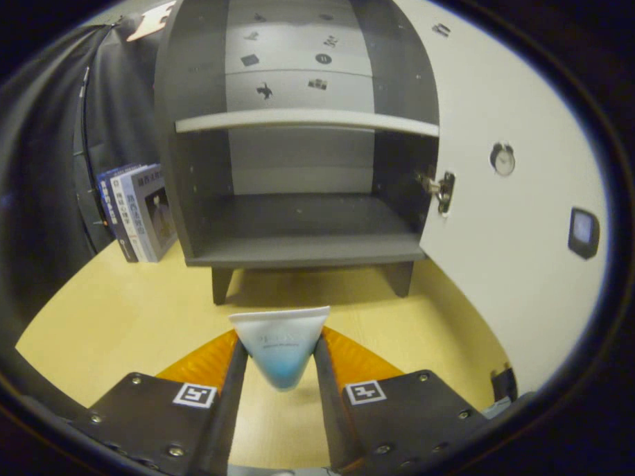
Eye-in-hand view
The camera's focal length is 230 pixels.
### Depth of the yellow table seen at (110,324) from the viewer, in inches?
10.2 inches.

### how far is it the dark cabinet seen at (304,248) to the point at (293,317)
In inches, please.
7.5 inches.

### closer to camera: the point at (296,102) or the dark cabinet seen at (304,248)?
The dark cabinet seen at (304,248).

### What's the camera's distance to the point at (422,288), in inches?
16.0 inches.

### How far is the point at (303,399) away from the yellow table seen at (110,324), in inches?
14.8 inches.

### Identify whichever of the point at (293,317) and the point at (444,320) lies farther from the camera.
The point at (444,320).

### What's the range from the camera to the point at (129,224), in inches?
15.4 inches.

